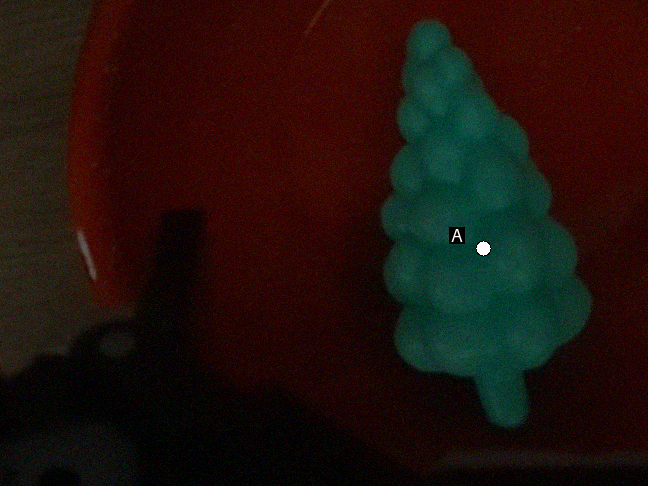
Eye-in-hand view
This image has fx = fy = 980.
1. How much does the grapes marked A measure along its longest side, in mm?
Around 93 millimetres.
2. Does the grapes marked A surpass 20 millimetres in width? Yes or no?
Yes.
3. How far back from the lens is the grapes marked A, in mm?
Around 212 millimetres.
